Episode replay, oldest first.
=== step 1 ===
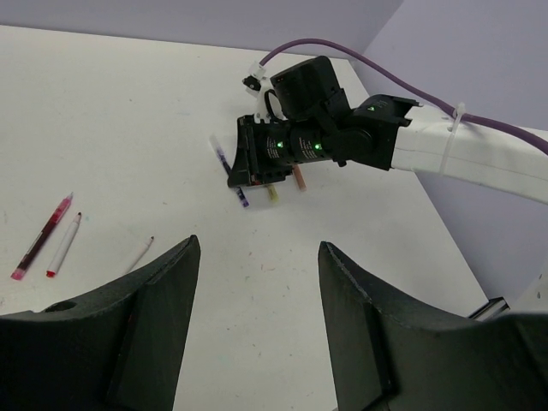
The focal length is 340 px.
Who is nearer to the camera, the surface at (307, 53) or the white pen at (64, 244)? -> white pen at (64, 244)
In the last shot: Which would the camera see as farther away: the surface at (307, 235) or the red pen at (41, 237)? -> surface at (307, 235)
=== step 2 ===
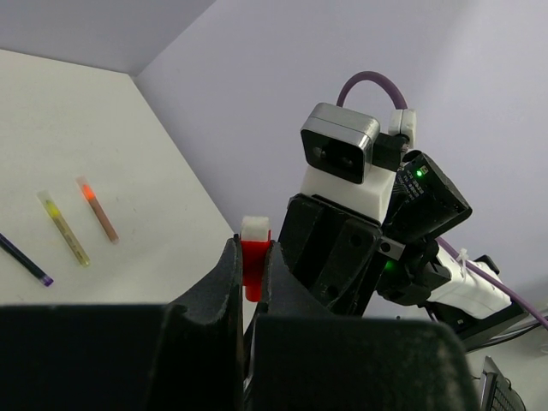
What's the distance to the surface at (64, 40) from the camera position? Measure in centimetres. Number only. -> 60.7
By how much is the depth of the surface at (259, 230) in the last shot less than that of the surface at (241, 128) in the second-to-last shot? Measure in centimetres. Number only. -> 34.3
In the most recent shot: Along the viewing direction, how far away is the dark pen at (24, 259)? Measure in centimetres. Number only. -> 39.6
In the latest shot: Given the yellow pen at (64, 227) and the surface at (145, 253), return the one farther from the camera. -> surface at (145, 253)
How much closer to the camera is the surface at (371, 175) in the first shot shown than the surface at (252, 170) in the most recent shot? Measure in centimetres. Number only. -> 12.4
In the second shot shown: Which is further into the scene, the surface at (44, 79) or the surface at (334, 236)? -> surface at (44, 79)
